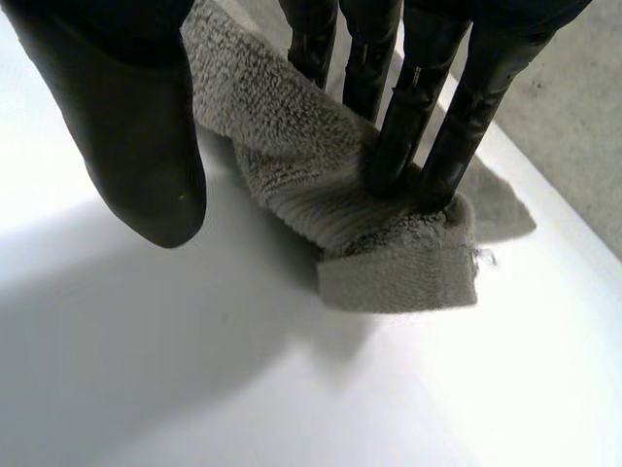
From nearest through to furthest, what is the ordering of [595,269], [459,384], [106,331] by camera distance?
[106,331] < [459,384] < [595,269]

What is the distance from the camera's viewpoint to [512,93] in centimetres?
59.2

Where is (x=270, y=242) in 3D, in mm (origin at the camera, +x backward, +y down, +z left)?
(-174, 6, 17)

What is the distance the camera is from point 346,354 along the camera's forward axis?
167mm

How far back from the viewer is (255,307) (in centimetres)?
15.3

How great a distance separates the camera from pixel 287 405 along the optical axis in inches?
5.55

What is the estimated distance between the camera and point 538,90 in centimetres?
57.1

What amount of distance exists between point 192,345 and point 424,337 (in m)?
0.12

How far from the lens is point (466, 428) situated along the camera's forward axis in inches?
7.09

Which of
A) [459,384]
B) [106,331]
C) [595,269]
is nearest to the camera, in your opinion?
[106,331]

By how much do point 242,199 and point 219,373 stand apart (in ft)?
0.26

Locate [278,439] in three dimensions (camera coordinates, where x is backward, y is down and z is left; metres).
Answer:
(-0.134, 0.073, 0.010)

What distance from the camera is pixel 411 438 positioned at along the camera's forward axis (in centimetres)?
16.1

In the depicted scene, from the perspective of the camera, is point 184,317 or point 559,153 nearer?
point 184,317

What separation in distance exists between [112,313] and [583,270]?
492 millimetres

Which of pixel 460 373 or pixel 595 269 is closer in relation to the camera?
pixel 460 373

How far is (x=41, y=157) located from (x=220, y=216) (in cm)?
7.0

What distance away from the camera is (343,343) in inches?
6.63

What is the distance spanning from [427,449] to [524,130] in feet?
1.90

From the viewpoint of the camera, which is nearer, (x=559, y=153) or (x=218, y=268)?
(x=218, y=268)

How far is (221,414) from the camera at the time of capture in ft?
0.42

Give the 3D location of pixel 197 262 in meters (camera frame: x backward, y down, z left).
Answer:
(-0.151, 0.013, 0.043)

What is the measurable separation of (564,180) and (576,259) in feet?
0.61
